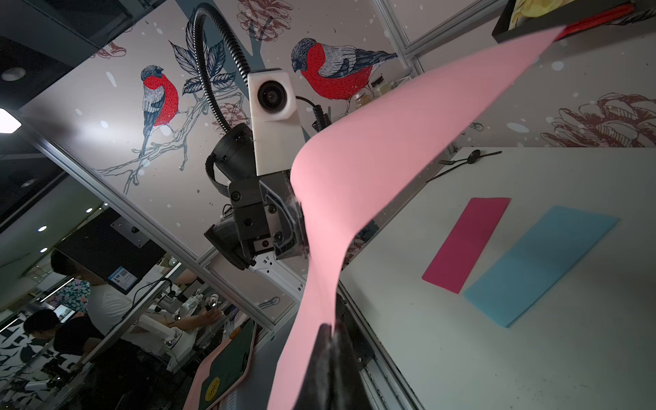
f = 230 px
the paper at pixel (x=447, y=272) real width: 95 mm
real length of the blue sheet: 298 mm
